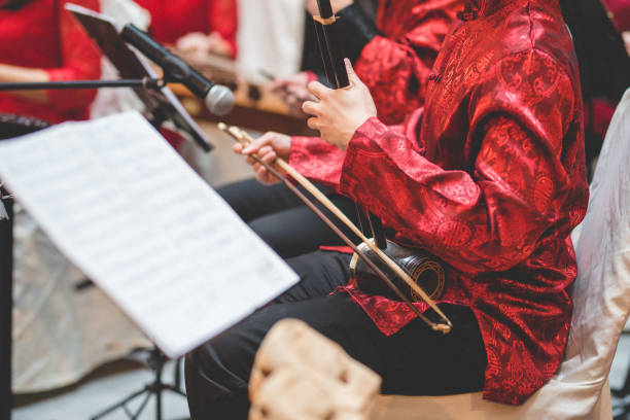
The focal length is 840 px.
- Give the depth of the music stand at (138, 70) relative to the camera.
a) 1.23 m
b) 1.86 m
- b
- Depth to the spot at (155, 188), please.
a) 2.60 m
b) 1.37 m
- b
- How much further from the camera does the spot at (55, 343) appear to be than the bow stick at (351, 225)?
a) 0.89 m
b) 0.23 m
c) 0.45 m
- a
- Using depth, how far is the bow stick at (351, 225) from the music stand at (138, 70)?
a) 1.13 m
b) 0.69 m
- b
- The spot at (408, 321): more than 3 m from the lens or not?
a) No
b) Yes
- a
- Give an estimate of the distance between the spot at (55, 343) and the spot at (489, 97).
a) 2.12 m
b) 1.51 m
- b
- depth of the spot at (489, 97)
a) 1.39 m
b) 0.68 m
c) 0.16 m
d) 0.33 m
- a
